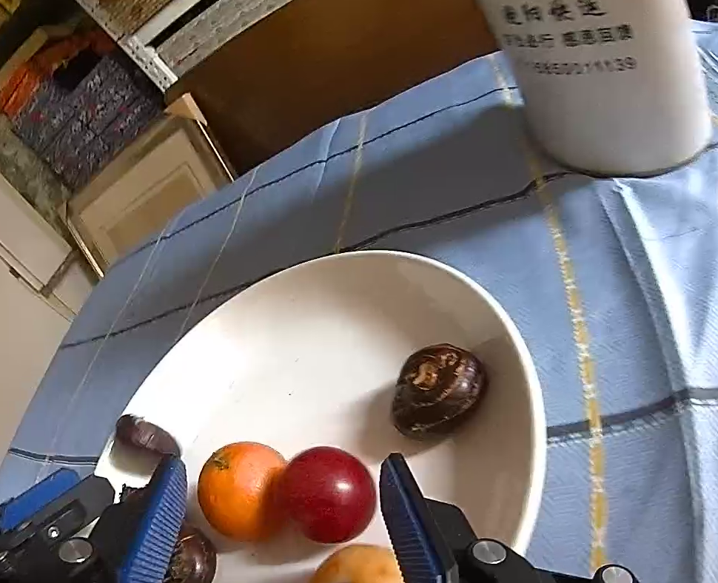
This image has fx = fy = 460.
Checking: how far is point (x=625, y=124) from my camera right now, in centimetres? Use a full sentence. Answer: Point (x=625, y=124) appears at a camera distance of 21.9 centimetres.
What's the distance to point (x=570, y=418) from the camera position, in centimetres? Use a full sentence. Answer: In this image, the depth of point (x=570, y=418) is roughly 17.0 centimetres.
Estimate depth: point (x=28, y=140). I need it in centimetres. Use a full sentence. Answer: The camera is separated from point (x=28, y=140) by 121.6 centimetres.
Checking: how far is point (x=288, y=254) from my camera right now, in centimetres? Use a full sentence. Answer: The depth of point (x=288, y=254) is 38.0 centimetres.
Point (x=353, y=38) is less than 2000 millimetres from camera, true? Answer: yes
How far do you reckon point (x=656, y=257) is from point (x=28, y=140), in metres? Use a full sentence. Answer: Point (x=28, y=140) lies at a distance from point (x=656, y=257) of about 1.712 metres.
